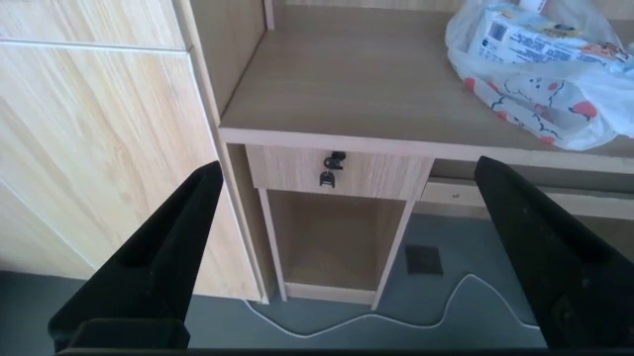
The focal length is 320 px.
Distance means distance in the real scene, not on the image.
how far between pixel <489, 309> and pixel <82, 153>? Somewhere around 1.058 metres.
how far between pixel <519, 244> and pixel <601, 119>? Somewhere around 0.415 metres.
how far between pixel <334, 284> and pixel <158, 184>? Somewhere around 0.529 metres.
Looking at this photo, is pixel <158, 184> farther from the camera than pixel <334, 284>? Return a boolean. false
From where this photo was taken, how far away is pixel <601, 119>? About 0.391 metres from the camera.
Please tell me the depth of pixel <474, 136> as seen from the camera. Roughly 0.441 metres from the viewpoint.
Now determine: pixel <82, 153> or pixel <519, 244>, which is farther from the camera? I think pixel <82, 153>.
